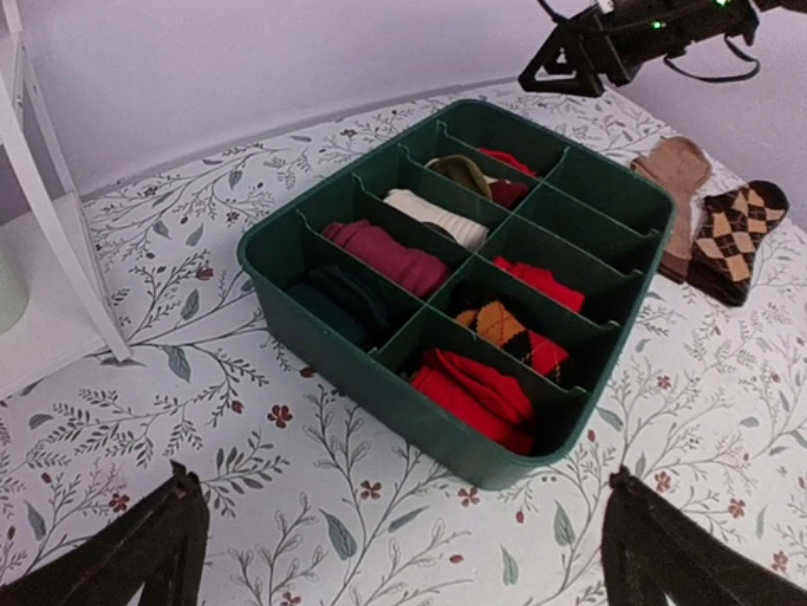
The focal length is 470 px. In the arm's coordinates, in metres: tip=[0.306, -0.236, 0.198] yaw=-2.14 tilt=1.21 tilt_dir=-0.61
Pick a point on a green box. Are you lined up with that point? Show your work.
Green box: at (591, 222)
Going straight down, the gripper lands at: (370, 584)
Offset right in the image: about 0.175 m
Offset up in the image: about 0.261 m
Image right, in the arm's axes = (cos(yaw), sin(yaw)) = (cos(-2.14), sin(-2.14)) = (-0.539, -0.842)
Image up, in the arm's axes = (-sin(yaw), cos(yaw)) = (0.842, -0.539)
Move = offset right * image right + offset up * image up = 0.175 * (-0.539, -0.842) + 0.261 * (0.842, -0.539) = (0.125, -0.288) m
Target = tip + move = (0.306, -0.236) + (0.125, -0.288) = (0.431, -0.524) m
Distance to move = sqrt(0.125^2 + (-0.288)^2) = 0.314 m
Lined up (within 0.02 m)? 0.314 >= 0.02, so no
